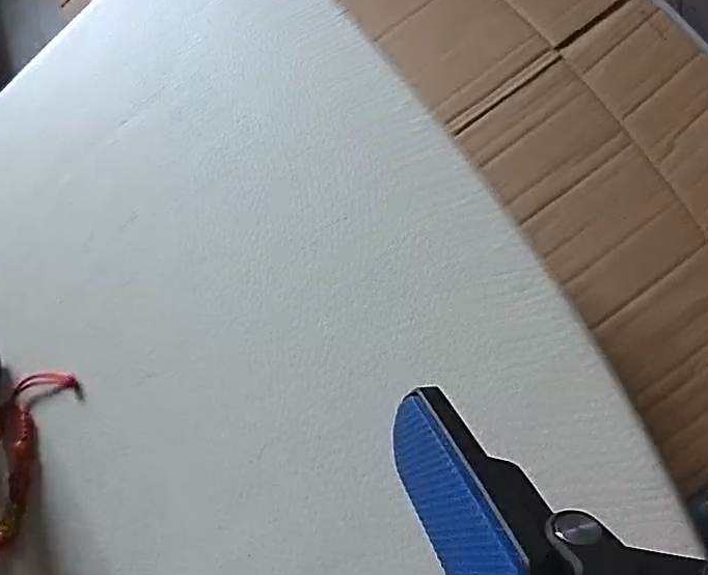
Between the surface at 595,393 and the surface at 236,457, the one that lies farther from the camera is the surface at 236,457.
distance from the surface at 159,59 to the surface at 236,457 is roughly 15.3 centimetres
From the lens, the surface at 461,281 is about 16.3 centimetres away.
